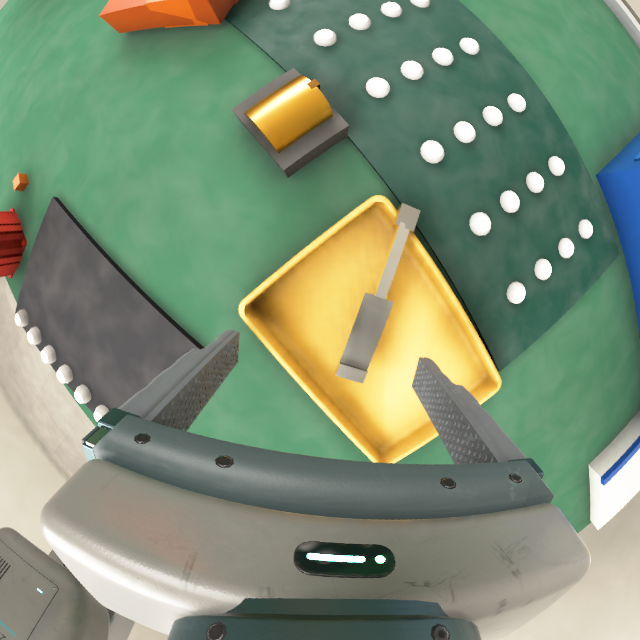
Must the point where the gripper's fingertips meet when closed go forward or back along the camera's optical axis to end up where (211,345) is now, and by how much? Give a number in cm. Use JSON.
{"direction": "back", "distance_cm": 3.9}

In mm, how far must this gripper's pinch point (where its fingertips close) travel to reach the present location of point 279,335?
58

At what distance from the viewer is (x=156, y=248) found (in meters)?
0.234

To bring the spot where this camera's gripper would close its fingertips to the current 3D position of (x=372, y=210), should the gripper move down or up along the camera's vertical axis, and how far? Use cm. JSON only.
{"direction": "up", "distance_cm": 11.4}

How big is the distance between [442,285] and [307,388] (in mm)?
132

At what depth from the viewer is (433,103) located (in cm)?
19.3

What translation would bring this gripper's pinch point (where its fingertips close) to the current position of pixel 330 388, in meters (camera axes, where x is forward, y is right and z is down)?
(0.050, 0.003, 0.032)

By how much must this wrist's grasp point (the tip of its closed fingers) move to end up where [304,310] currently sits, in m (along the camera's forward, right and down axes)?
(0.034, -0.018, -0.036)

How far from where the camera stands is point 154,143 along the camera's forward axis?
0.688 ft

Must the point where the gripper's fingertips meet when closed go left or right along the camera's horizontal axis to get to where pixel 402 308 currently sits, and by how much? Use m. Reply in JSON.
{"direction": "right", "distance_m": 0.062}

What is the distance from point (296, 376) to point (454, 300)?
0.136 meters

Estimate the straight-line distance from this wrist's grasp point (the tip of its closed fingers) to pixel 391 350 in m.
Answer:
0.068

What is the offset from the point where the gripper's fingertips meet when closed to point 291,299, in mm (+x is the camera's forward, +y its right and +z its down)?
(32, -29, -45)

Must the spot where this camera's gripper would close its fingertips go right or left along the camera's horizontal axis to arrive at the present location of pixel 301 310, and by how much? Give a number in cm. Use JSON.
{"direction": "left", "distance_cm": 2.1}

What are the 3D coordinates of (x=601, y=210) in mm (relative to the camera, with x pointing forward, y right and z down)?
(203, 309, -120)

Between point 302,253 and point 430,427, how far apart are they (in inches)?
7.61

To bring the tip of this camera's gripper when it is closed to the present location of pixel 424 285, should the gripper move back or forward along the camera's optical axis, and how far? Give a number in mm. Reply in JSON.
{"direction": "forward", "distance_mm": 26}

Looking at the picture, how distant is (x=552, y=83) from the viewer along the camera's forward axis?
0.573 ft

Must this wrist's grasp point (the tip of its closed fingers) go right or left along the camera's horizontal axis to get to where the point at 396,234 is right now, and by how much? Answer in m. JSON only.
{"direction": "right", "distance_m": 0.047}

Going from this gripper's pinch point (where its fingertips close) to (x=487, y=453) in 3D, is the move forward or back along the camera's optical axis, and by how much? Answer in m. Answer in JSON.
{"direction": "back", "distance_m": 0.108}
